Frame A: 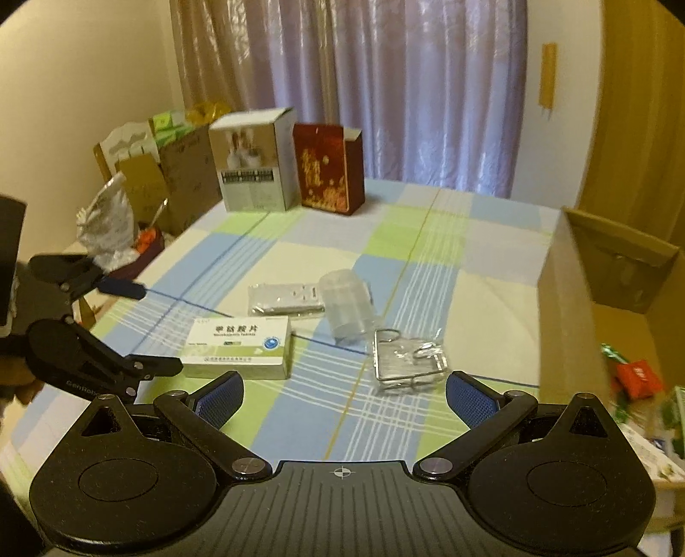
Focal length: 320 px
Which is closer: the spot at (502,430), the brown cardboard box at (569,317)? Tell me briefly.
The spot at (502,430) is nearer the lens.
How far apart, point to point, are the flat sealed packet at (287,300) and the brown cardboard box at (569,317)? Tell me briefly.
About 0.310 metres.
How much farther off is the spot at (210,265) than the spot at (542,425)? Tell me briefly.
Around 0.408 metres, I think.
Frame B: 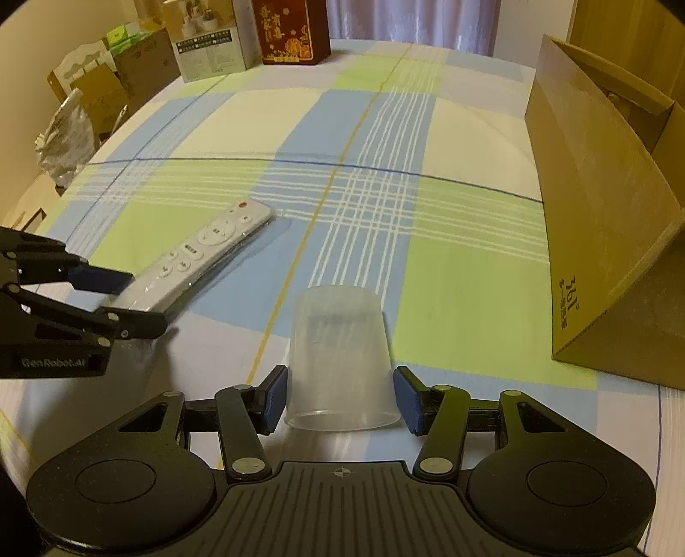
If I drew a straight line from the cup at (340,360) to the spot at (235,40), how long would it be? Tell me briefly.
I get 0.546 metres.
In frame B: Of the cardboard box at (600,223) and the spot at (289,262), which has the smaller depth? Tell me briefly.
The cardboard box at (600,223) is closest.
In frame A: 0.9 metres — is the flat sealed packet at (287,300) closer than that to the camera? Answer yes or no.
Yes
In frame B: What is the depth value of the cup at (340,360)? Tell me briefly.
Its depth is about 0.132 metres.
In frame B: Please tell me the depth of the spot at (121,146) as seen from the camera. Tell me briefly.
The depth is 0.358 metres.
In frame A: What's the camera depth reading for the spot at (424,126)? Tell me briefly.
It's 1.283 metres away.
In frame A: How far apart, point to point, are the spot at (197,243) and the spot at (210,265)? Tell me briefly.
They're about 0.087 metres apart.
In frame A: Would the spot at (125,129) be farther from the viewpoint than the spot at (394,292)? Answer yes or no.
Yes
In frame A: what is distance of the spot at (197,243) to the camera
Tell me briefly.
Maybe 0.533 metres.
